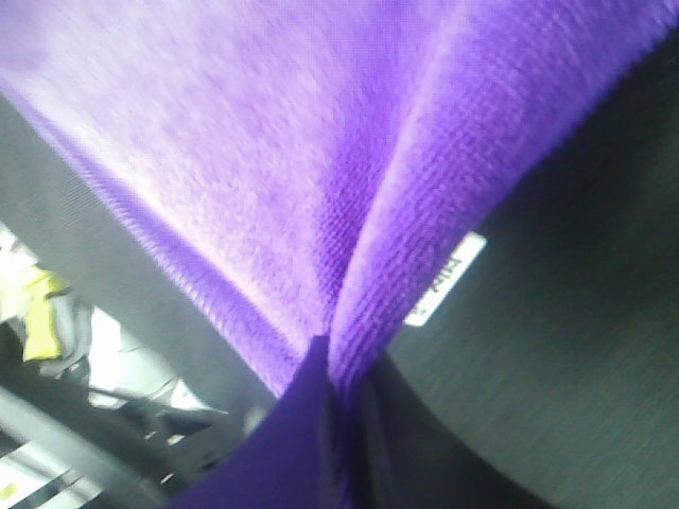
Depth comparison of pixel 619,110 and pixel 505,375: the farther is pixel 505,375.
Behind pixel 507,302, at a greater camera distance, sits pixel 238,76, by 3.7 cm.
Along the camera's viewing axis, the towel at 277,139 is 18.7 cm out.
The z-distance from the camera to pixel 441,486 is 6.4 cm.
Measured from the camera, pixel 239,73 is 19.6 cm away.
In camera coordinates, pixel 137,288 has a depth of 29.4 cm.
